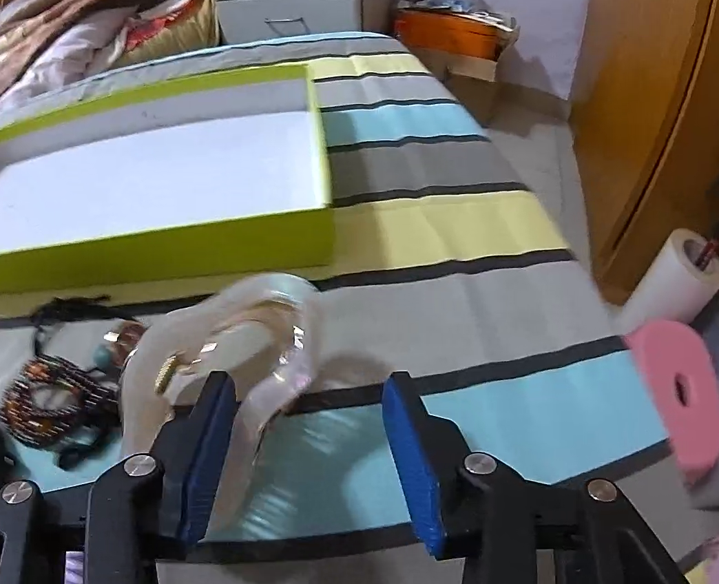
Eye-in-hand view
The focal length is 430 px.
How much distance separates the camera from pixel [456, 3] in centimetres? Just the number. 101.0
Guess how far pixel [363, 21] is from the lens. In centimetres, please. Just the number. 85.6
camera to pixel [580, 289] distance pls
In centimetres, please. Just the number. 17.9
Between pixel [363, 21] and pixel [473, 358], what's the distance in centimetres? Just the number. 96.2
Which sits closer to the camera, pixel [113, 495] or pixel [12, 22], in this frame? pixel [113, 495]
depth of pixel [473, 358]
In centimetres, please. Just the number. 15.8
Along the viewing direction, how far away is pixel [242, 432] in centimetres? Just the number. 11.6
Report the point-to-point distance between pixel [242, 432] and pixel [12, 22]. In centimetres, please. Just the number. 152.9
